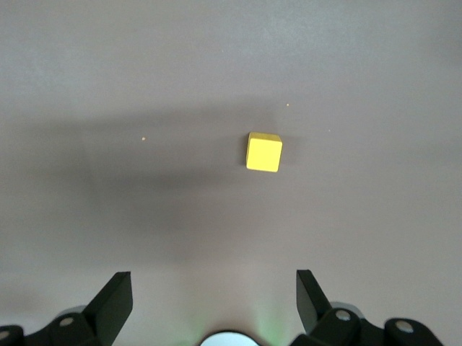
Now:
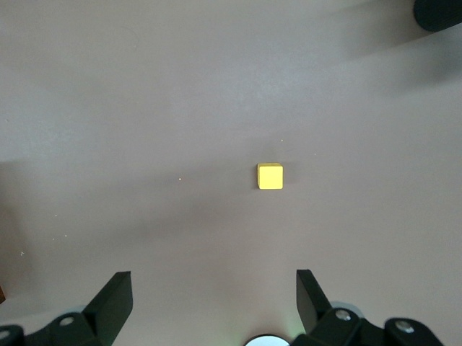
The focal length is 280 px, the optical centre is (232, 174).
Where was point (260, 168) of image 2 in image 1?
[252, 140]
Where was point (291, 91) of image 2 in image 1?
[314, 35]
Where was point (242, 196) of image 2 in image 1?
[223, 172]
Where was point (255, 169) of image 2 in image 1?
[246, 139]
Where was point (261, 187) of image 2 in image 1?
[249, 166]
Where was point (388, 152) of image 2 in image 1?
[428, 142]
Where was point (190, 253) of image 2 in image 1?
[151, 232]
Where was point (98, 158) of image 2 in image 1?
[33, 94]
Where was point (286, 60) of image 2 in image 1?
out of view
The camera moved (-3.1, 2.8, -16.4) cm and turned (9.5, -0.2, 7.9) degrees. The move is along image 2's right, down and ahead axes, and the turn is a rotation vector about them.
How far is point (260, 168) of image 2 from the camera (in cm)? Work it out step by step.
Match in image 1: (252, 140)
Lens distortion: small
With the camera's turn undone = (252, 140) rotated by (-9.5, 0.2, -7.9) degrees = (251, 184)
Disparity in y = 184 - 168 = 16 px
Pixels from centre = 184 - 174 = 10 px
Depth = (focal length * move down - pixels from centre * move ahead) / disparity = (280 * 2.8 - 10 * (-16.4)) / 16 = (784 - (-164)) / 16 = 948 / 16 = 59.2 cm
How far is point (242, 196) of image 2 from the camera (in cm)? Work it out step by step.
Match in image 1: (223, 172)
Lens distortion: small
With the camera's turn undone = (223, 172) rotated by (-9.5, 0.2, -7.9) degrees = (227, 220)
Disparity in y = 220 - 196 = 24 px
Pixels from centre = 220 - 174 = 46 px
Depth = (focal length * move down - pixels from centre * move ahead) / disparity = (280 * 2.8 - 46 * (-16.4)) / 24 = (784 - (-754.4)) / 24 = 1538.4 / 24 = 64.1 cm
